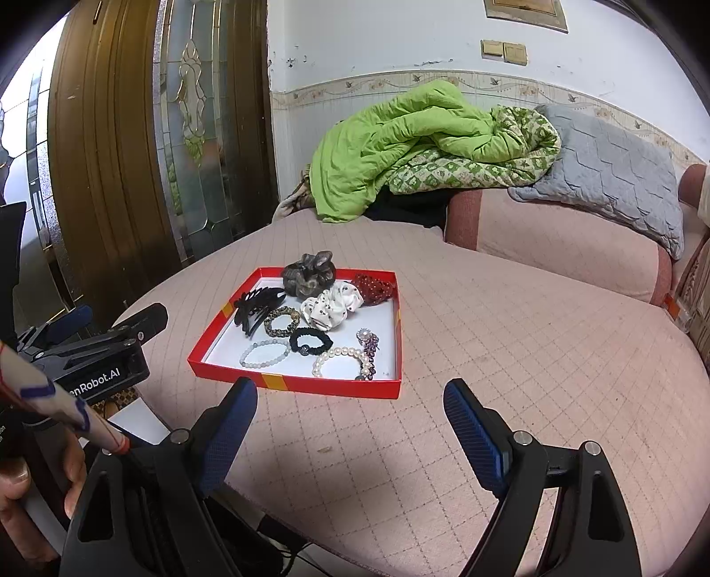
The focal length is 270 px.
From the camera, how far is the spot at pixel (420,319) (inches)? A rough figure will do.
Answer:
Close to 17in.
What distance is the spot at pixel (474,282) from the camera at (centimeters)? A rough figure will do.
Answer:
The depth is 53cm.
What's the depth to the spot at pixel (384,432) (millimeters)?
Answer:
Depth: 255mm.
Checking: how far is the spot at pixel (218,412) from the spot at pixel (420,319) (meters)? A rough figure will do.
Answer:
Best guess: 0.38m.
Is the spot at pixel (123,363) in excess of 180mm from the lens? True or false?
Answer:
False
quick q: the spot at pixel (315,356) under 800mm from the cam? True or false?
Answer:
True
